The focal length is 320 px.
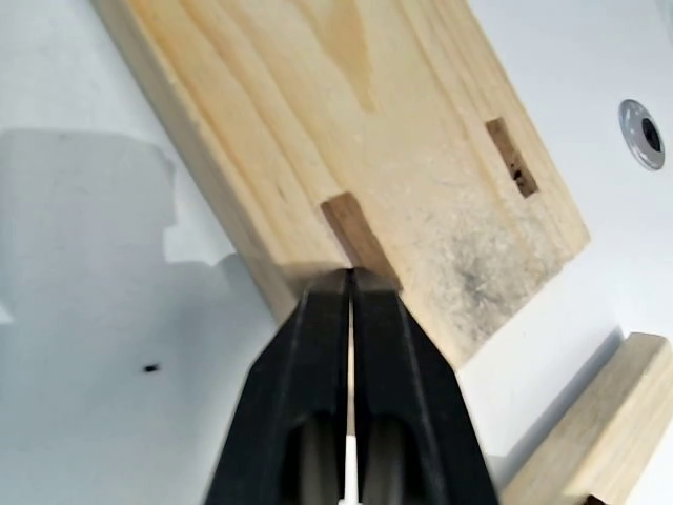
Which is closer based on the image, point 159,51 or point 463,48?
point 159,51

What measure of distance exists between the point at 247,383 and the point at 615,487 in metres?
0.174

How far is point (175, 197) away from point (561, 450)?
0.613 ft

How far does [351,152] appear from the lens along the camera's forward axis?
10.9 cm

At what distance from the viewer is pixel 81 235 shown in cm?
9.7

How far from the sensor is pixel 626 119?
244 millimetres

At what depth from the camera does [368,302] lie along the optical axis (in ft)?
0.243

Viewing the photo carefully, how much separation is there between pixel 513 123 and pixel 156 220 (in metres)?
0.152

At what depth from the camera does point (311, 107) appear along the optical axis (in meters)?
0.106

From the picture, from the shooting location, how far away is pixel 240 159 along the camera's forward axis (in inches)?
3.79

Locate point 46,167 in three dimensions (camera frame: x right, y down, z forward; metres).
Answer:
(-0.090, -0.030, 0.096)

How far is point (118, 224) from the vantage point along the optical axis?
101mm

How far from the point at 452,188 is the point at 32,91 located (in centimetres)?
14.3

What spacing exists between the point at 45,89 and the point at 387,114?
11.1cm

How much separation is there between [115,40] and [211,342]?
0.343ft

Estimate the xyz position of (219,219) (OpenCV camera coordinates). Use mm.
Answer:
(-41, -16, 107)

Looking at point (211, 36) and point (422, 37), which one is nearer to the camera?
point (211, 36)

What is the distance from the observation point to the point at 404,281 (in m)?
0.107

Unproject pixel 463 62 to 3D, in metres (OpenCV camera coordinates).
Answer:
(0.053, -0.089, 0.138)

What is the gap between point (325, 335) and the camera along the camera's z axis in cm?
6.6
